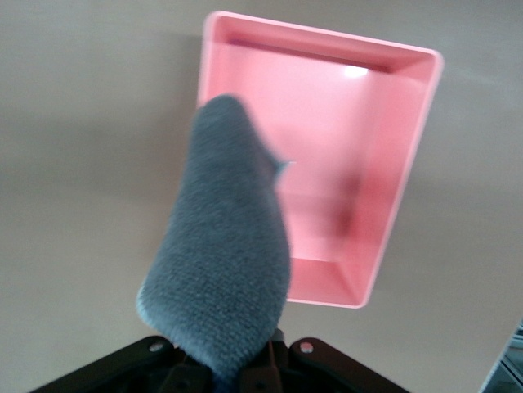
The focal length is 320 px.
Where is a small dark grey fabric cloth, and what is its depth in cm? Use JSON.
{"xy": [213, 294], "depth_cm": 11.2}
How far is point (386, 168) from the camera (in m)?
0.408
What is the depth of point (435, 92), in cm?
43.3
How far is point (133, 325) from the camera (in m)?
0.552
